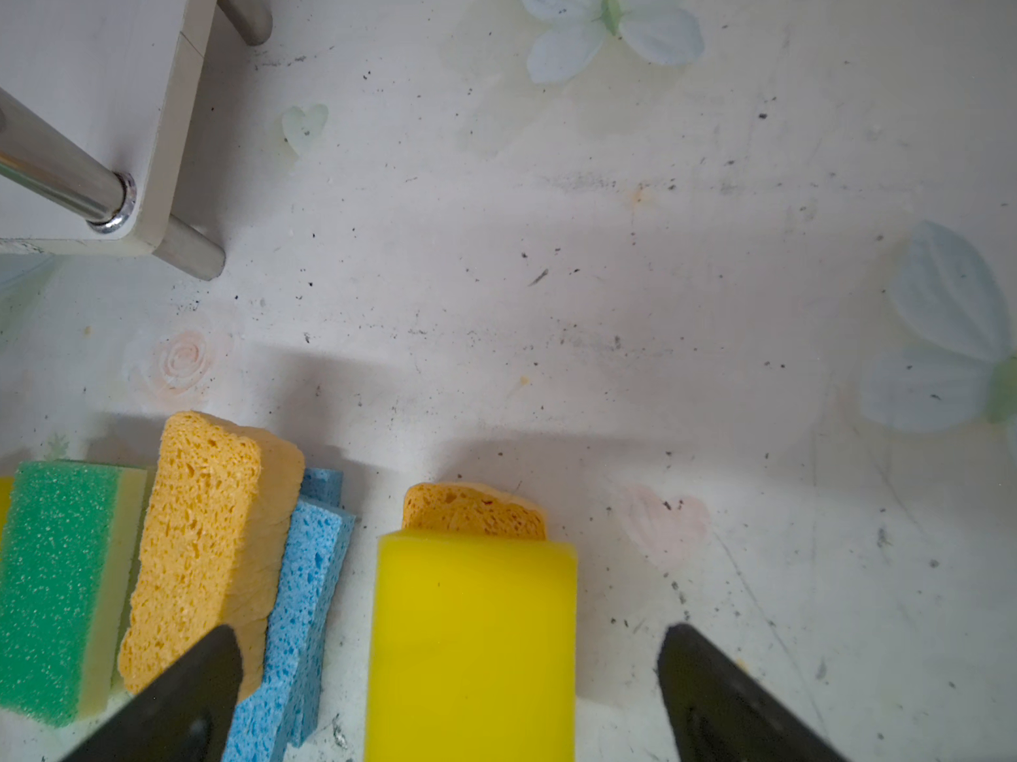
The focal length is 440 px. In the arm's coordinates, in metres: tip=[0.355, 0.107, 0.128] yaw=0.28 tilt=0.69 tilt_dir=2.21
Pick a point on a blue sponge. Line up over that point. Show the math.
Blue sponge: at (276, 717)
Where the gripper would land: (493, 588)
Offset right in the picture: about -0.103 m
Offset up in the picture: about -0.062 m
Picture right, in the arm's axes = (cos(yaw), sin(yaw)) = (cos(0.28), sin(0.28)) = (0.961, 0.276)
Picture up, in the arm's axes = (-sin(yaw), cos(yaw)) = (-0.276, 0.961)
Move = offset right * picture right + offset up * picture up = -0.103 * (0.961, 0.276) + (-0.062) * (-0.276, 0.961) = (-0.082, -0.088) m
Target = tip + move = (0.355, 0.107) + (-0.082, -0.088) = (0.273, 0.019) m
Distance to move = sqrt((-0.082)^2 + (-0.088)^2) = 0.120 m
Lined up before moving (within 0.02 m)? 0.120 >= 0.02, so no
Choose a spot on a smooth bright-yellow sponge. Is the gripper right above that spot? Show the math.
Smooth bright-yellow sponge: at (473, 632)
Where the gripper would land: (493, 588)
Offset right in the picture: about -0.007 m
Offset up in the picture: about -0.014 m
Picture right, in the arm's axes = (cos(yaw), sin(yaw)) = (cos(0.28), sin(0.28)) = (0.961, 0.276)
Picture up, in the arm's axes = (-sin(yaw), cos(yaw)) = (-0.276, 0.961)
Move = offset right * picture right + offset up * picture up = -0.007 * (0.961, 0.276) + (-0.014) * (-0.276, 0.961) = (-0.003, -0.015) m
Target = tip + move = (0.355, 0.107) + (-0.003, -0.015) = (0.352, 0.092) m
Distance to move = sqrt((-0.003)^2 + (-0.015)^2) = 0.015 m
Lined up (within 0.02 m)? 0.015 < 0.02, so yes
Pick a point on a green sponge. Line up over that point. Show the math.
Green sponge: at (76, 504)
Where the gripper would land: (493, 588)
Offset right in the picture: about -0.219 m
Offset up in the picture: about 0.023 m
Picture right, in the arm's axes = (cos(yaw), sin(yaw)) = (cos(0.28), sin(0.28)) = (0.961, 0.276)
Picture up, in the arm's axes = (-sin(yaw), cos(yaw)) = (-0.276, 0.961)
Move = offset right * picture right + offset up * picture up = -0.219 * (0.961, 0.276) + 0.023 * (-0.276, 0.961) = (-0.217, -0.038) m
Target = tip + move = (0.355, 0.107) + (-0.217, -0.038) = (0.138, 0.069) m
Distance to move = sqrt((-0.217)^2 + (-0.038)^2) = 0.220 m
Lined up before moving (within 0.02 m)? 0.220 >= 0.02, so no
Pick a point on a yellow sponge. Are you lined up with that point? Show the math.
Yellow sponge: at (229, 472)
Where the gripper would land: (493, 588)
Offset right in the picture: about -0.111 m
Offset up in the picture: about 0.038 m
Picture right, in the arm's axes = (cos(yaw), sin(yaw)) = (cos(0.28), sin(0.28)) = (0.961, 0.276)
Picture up, in the arm's axes = (-sin(yaw), cos(yaw)) = (-0.276, 0.961)
Move = offset right * picture right + offset up * picture up = -0.111 * (0.961, 0.276) + 0.038 * (-0.276, 0.961) = (-0.117, 0.006) m
Target = tip + move = (0.355, 0.107) + (-0.117, 0.006) = (0.238, 0.113) m
Distance to move = sqrt((-0.117)^2 + 0.006^2) = 0.117 m
Lined up (within 0.02 m)? 0.117 >= 0.02, so no
